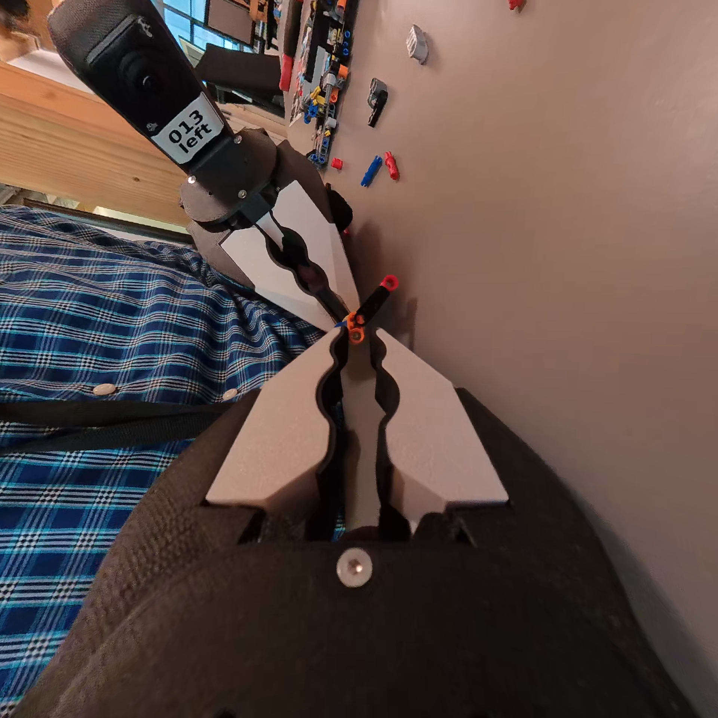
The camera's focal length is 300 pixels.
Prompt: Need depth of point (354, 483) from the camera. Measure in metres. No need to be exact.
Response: 0.20 m

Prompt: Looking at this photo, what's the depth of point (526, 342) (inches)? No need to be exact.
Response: 4 in

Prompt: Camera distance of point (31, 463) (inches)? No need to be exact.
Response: 6 in

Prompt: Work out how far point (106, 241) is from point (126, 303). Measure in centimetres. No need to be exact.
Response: 14 cm

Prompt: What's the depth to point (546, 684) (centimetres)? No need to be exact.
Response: 4 cm

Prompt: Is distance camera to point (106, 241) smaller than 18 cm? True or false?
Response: false

